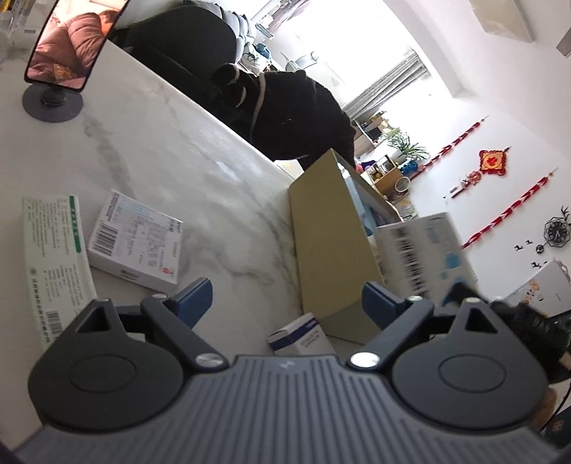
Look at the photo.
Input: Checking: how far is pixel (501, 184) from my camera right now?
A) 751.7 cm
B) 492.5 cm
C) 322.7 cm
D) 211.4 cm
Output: D
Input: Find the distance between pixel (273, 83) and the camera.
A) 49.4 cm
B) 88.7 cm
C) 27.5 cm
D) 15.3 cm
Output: B
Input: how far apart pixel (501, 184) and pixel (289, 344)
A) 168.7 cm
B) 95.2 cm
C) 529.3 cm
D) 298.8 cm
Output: D
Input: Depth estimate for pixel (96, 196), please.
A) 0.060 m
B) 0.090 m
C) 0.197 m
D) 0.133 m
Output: C
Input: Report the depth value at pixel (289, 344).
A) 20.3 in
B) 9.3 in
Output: B
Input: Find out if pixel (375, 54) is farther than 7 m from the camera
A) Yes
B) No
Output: B
